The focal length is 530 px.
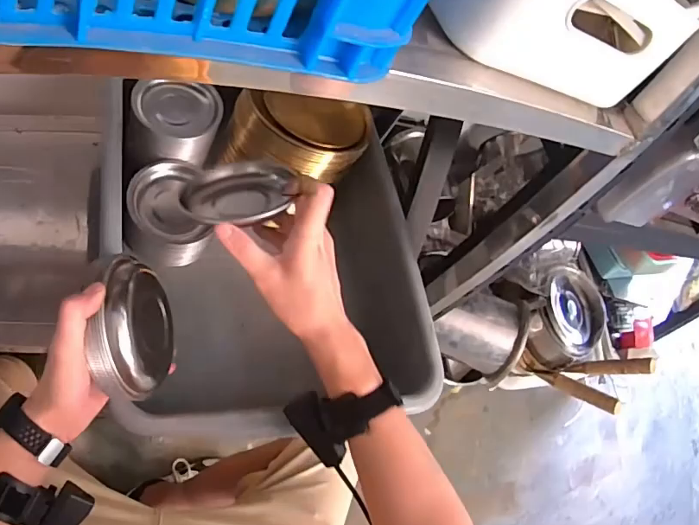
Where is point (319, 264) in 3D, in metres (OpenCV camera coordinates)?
(-0.024, 0.002, 0.437)

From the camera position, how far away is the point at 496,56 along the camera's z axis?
0.31 m

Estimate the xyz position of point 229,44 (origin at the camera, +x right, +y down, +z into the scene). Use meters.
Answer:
(-0.047, -0.093, 0.209)

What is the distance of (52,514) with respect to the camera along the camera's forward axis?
0.33 metres

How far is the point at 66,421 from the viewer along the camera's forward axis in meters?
0.33

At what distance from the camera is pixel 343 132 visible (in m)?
0.67

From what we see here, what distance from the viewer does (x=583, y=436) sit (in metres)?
1.64

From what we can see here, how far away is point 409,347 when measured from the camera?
1.998 ft

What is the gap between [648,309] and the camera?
1458mm

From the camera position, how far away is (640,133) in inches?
15.87

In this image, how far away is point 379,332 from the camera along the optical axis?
0.68 metres

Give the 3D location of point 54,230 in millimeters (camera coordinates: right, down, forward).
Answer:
(-373, -41, 601)
